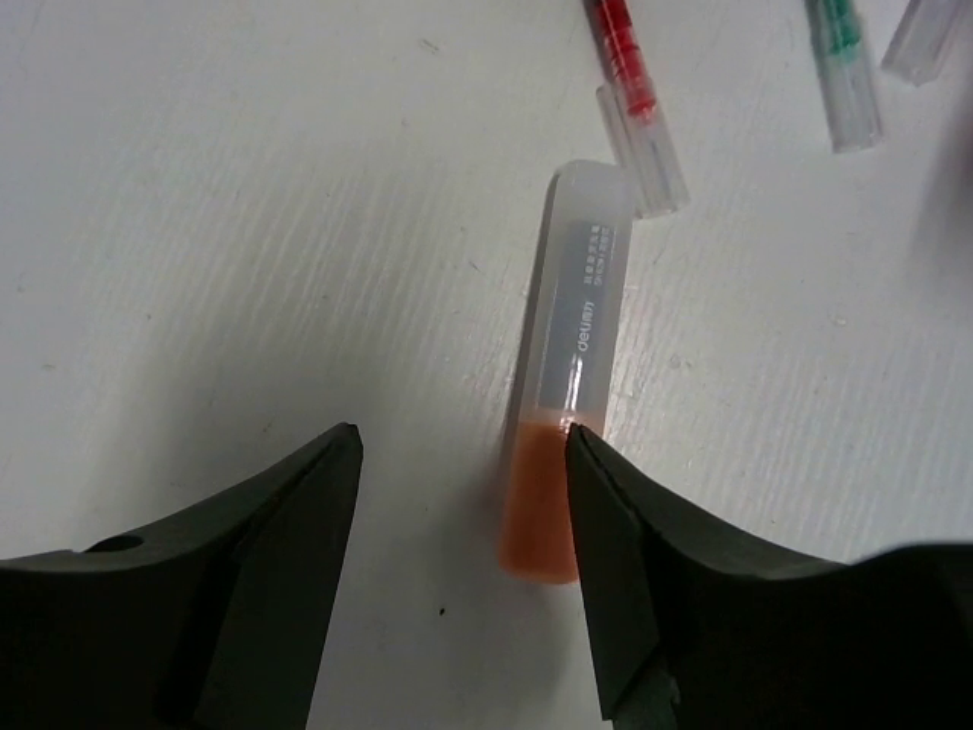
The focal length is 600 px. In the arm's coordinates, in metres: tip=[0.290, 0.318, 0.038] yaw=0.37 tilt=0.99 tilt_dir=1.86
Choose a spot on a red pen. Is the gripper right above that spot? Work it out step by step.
Red pen: pixel (630, 102)
Going straight down, the gripper lands at: (456, 438)
Error right in the image ≈ 0.051 m
Error up in the image ≈ 0.101 m
Image right, in the arm's axes = (cos(yaw), sin(yaw)) = (cos(0.37), sin(0.37)) = (0.932, 0.362)
Image up, in the arm's axes = (-sin(yaw), cos(yaw)) = (-0.362, 0.932)
Move = error right × image right + error up × image up = 0.051 × (0.932, 0.362) + 0.101 × (-0.362, 0.932) = (0.011, 0.113) m
Target = tip + move = (0.290, 0.318) + (0.011, 0.113) = (0.301, 0.431) m
Length of the move = √(0.011² + 0.113²) = 0.114 m
Lined up (within 0.02 m)? 0.114 ≥ 0.02, so no
